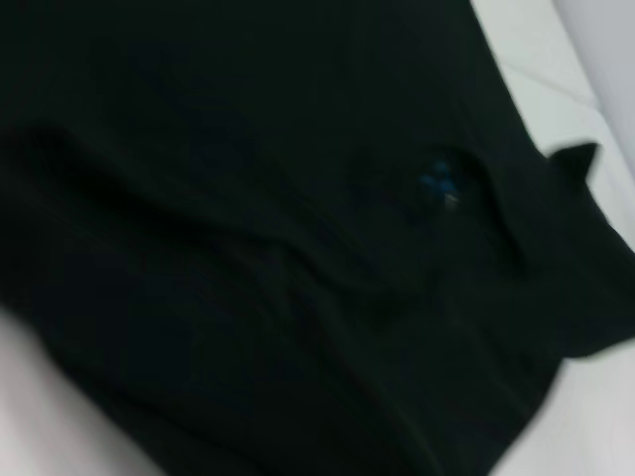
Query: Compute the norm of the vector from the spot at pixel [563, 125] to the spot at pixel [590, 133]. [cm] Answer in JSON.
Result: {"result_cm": 9.7}
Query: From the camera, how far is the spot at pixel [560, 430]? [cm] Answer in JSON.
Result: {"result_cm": 40.3}
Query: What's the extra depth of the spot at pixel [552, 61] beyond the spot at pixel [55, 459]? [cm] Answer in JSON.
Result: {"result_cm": 57.7}
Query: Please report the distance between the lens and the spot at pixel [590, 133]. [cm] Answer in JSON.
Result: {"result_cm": 75.6}
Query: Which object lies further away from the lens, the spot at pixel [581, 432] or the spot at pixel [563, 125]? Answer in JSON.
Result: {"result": "spot at pixel [563, 125]"}
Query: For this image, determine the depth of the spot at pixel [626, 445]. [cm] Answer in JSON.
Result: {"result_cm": 47.9}
